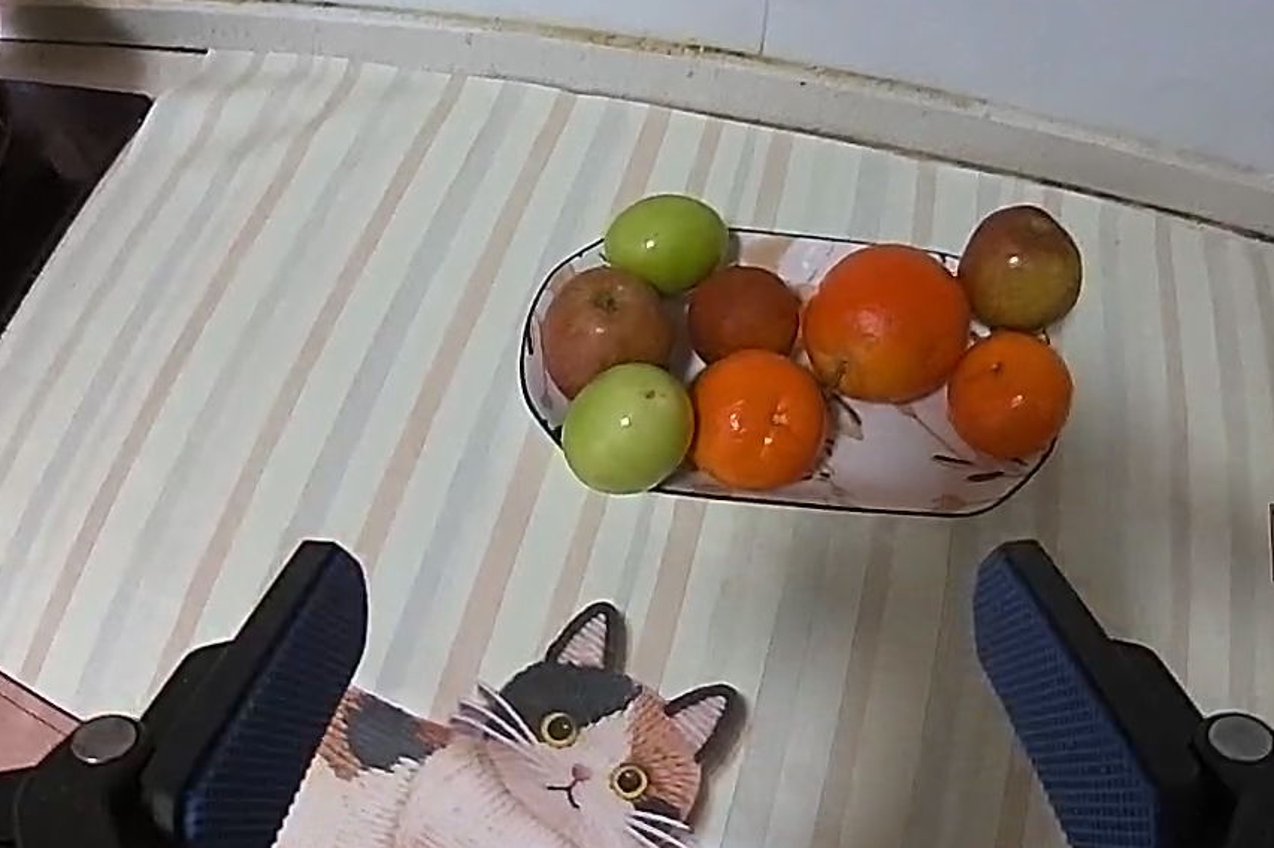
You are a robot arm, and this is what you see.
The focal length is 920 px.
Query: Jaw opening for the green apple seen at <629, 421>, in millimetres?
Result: 59
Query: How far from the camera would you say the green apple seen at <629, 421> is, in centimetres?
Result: 38
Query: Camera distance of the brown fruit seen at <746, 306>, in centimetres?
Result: 44
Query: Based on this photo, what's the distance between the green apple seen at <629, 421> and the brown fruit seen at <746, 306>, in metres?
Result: 0.09
